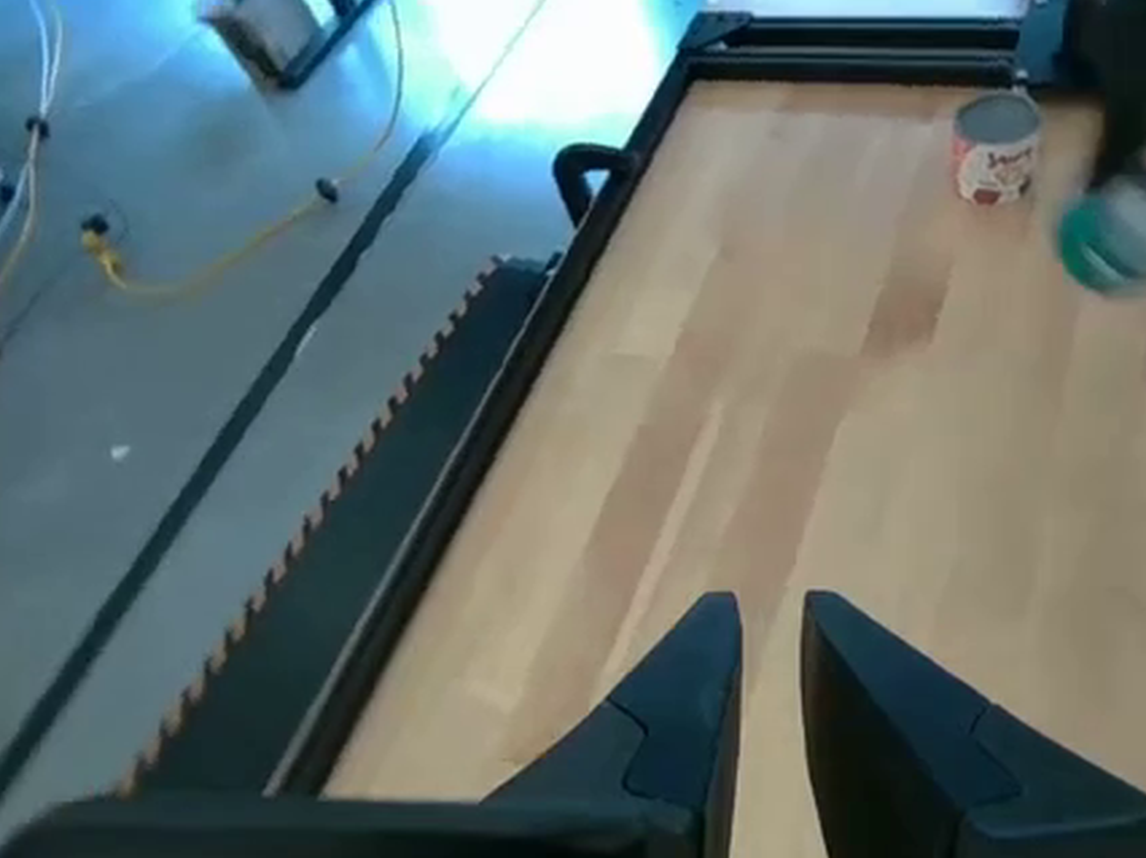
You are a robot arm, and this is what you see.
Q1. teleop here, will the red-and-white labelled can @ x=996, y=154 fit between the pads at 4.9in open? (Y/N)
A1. Y.

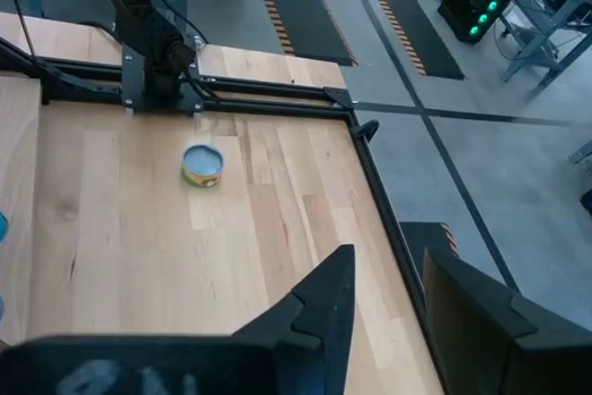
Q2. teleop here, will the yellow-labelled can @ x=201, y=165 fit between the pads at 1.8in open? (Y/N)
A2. N.

